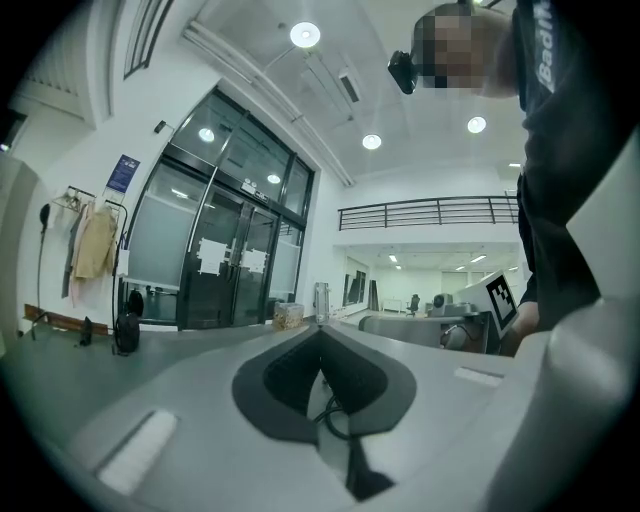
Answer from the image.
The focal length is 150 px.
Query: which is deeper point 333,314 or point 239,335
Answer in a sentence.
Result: Point 333,314 is the more distant one.
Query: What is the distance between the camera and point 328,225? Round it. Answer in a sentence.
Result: It's roughly 4.5 m from the lens.
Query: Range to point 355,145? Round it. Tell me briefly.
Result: Approximately 3.7 m.
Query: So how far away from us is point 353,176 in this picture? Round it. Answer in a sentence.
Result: That's 5.0 m.
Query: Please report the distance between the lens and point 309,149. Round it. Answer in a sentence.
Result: It's roughly 3.7 m from the lens.
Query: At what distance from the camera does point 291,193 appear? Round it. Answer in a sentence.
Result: The depth is 3.7 m.
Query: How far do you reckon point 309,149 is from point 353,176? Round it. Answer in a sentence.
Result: My estimate is 2.0 m.
